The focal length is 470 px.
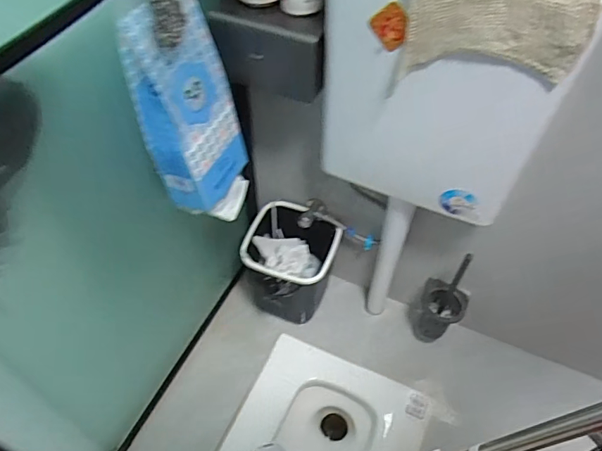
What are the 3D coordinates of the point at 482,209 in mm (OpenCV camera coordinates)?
(341, -29, 891)

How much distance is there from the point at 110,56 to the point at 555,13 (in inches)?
23.47

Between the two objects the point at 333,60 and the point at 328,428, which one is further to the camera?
the point at 328,428

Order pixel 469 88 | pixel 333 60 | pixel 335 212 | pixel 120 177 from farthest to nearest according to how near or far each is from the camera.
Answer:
pixel 335 212, pixel 120 177, pixel 333 60, pixel 469 88

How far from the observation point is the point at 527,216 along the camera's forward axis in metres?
0.93

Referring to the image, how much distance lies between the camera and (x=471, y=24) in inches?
25.66

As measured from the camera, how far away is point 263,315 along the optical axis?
138.9cm

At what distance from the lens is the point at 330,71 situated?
2.760ft

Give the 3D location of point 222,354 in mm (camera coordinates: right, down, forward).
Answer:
(-225, 370, 1312)

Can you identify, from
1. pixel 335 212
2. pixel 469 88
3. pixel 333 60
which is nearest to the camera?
pixel 469 88

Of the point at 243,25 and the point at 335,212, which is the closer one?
the point at 243,25

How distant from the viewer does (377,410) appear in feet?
4.09

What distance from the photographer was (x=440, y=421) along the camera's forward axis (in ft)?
3.98

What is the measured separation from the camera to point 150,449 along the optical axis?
116.2 centimetres

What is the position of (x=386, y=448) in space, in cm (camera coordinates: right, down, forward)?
(21.7, 57.0, 117.0)

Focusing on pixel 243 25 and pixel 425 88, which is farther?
pixel 243 25

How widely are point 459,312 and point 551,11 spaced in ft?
2.68

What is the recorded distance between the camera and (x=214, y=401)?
1.25 meters

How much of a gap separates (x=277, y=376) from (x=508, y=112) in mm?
897

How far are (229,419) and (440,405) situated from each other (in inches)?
22.39

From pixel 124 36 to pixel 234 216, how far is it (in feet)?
1.35

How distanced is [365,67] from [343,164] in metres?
0.22

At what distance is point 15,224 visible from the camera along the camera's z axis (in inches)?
28.81
